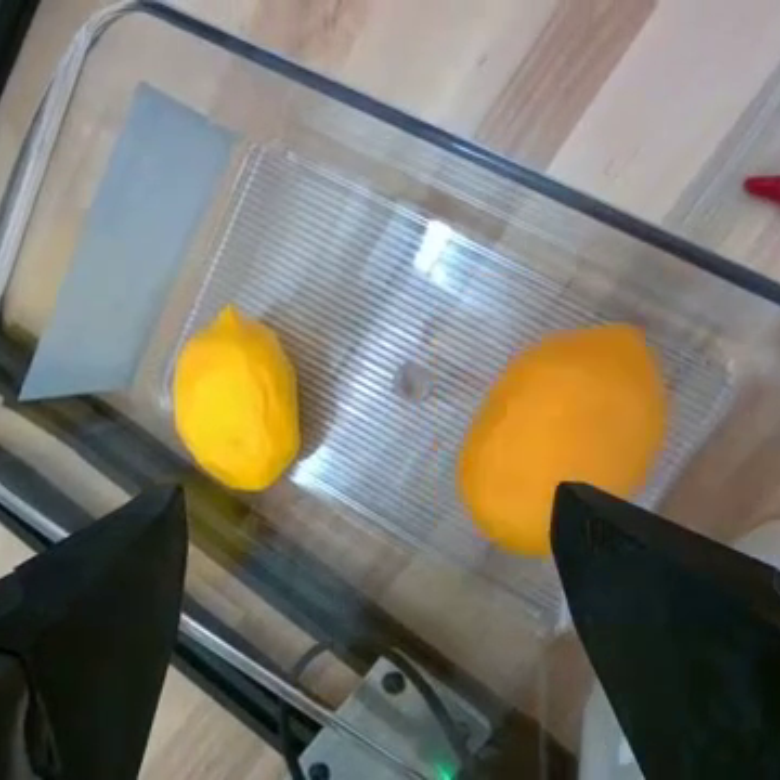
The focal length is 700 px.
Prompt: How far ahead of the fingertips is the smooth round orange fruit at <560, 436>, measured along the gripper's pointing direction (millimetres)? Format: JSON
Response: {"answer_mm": 102}

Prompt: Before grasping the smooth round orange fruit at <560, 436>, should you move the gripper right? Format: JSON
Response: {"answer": true}

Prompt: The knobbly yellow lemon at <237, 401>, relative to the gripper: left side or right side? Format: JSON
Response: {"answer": "left"}

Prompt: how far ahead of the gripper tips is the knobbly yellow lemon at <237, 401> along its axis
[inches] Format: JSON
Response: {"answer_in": 5.7}

